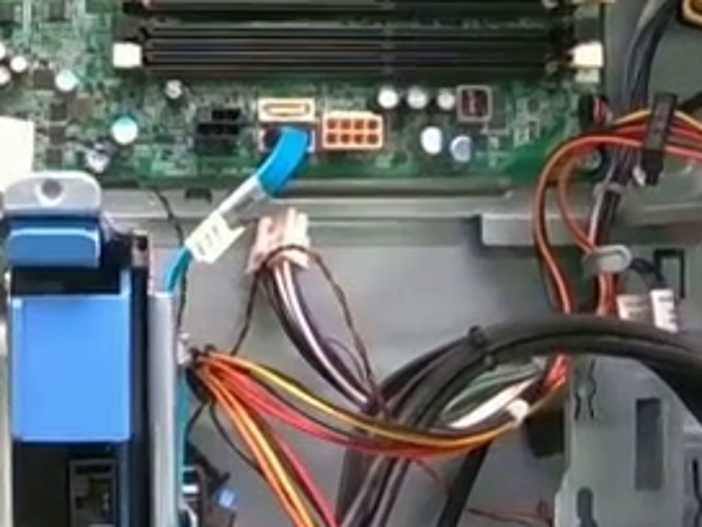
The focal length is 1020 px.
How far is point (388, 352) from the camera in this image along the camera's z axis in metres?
0.351

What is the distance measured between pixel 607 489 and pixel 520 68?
13.3cm

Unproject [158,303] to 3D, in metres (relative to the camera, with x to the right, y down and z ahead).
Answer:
(-0.037, 0.008, 0.192)

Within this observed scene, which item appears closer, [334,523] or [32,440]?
[32,440]

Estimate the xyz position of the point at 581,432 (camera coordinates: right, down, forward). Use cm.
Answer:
(6.5, 4.9, 30.8)

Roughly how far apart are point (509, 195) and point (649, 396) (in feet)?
0.274

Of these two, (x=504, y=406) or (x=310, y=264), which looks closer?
(x=504, y=406)

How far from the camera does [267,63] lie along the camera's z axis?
1.070 feet

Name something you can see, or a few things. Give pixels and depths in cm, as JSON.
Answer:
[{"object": "blue-framed grey metal disk", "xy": [70, 378], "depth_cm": 18.0}]

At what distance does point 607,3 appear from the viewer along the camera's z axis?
36.3cm

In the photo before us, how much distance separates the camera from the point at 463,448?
291 millimetres

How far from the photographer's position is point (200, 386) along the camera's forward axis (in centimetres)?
30.3

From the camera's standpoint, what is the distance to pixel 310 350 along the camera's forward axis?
0.315m

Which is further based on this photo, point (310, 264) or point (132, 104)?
point (310, 264)

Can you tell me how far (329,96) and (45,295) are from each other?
0.560 feet

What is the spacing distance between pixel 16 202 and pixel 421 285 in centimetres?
19.7

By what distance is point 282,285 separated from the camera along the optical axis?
32.3 cm

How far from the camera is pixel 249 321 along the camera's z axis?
33.5cm
